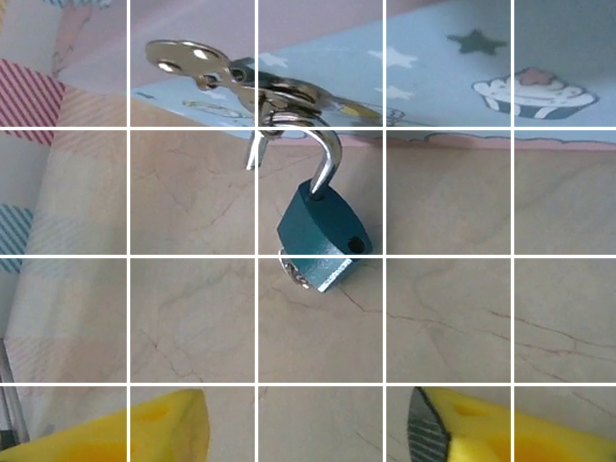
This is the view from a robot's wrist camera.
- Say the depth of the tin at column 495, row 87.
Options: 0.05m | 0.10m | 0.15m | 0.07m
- 0.07m
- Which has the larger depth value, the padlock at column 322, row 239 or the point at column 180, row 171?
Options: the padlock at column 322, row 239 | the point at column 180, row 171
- the point at column 180, row 171
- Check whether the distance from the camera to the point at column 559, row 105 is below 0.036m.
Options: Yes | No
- No
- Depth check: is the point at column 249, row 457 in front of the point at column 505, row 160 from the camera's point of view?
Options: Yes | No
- No
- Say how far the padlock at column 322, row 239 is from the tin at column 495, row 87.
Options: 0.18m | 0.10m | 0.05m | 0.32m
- 0.05m
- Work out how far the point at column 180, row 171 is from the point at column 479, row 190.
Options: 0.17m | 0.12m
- 0.17m
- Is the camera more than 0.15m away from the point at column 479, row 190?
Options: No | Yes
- No
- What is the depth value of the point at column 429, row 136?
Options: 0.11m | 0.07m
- 0.11m
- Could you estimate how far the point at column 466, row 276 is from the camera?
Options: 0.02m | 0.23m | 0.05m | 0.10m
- 0.10m
